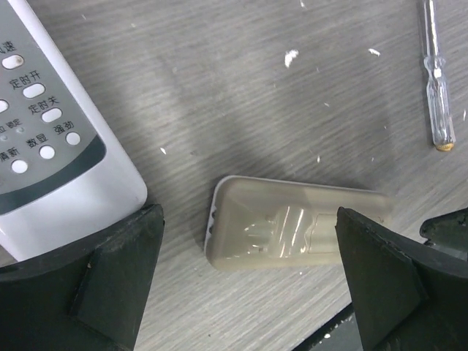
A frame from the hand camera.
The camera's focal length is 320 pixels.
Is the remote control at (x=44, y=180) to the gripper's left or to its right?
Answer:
left
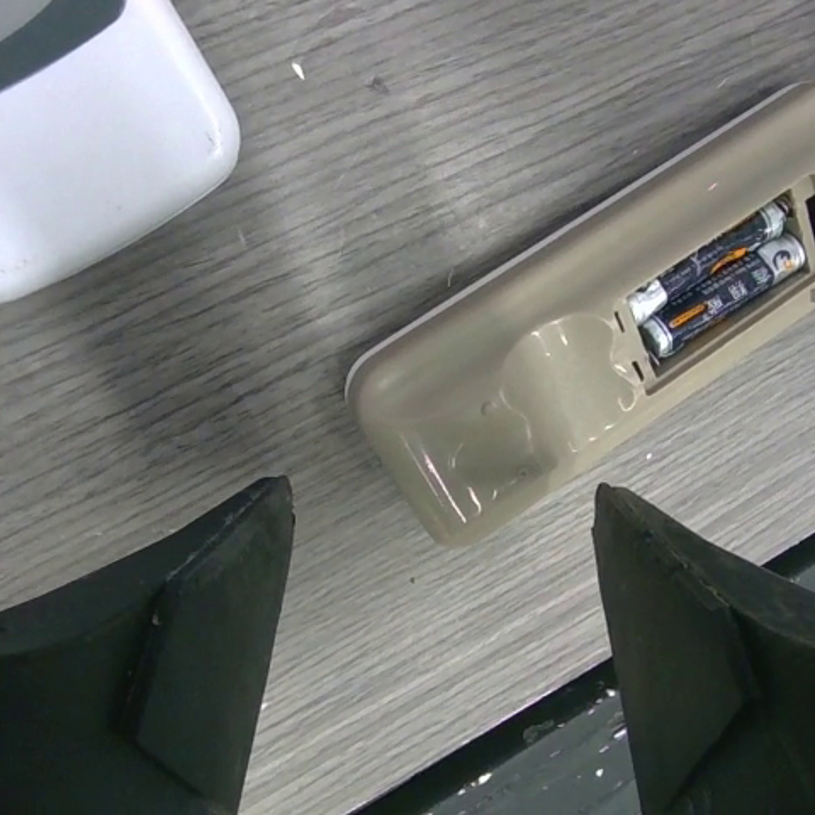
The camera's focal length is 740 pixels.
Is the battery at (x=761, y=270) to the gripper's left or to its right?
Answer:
right
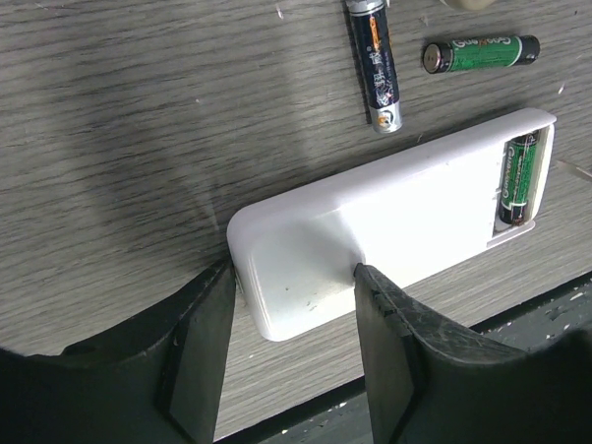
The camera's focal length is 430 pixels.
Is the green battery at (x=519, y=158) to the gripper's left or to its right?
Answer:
right
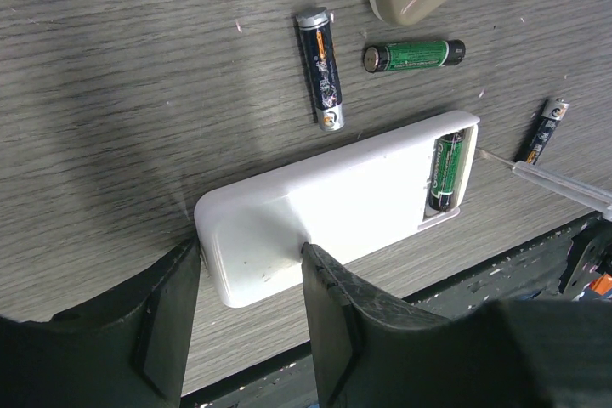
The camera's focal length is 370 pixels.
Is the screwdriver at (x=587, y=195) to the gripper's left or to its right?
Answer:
right
